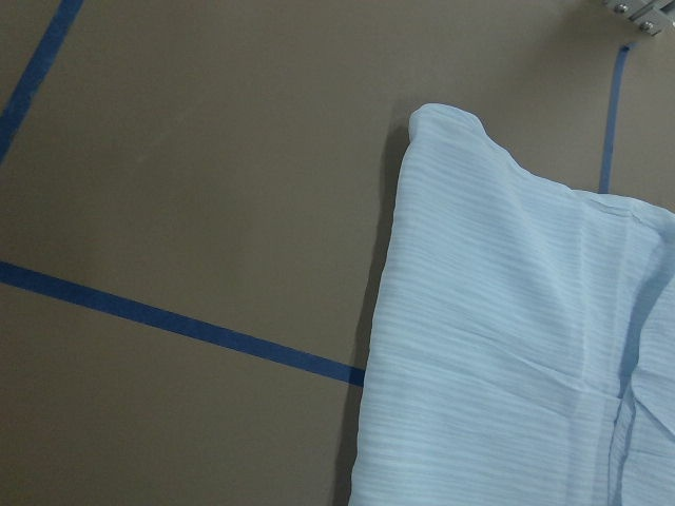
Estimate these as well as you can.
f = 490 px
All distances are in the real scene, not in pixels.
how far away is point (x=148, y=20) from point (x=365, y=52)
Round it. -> roughly 14 centimeters
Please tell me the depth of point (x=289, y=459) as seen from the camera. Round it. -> roughly 27 centimeters
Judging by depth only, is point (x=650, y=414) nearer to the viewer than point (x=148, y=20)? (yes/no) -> no
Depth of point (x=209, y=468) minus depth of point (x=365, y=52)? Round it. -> roughly -8 centimeters
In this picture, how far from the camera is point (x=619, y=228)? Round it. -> roughly 39 centimeters
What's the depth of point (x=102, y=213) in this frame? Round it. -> roughly 26 centimeters
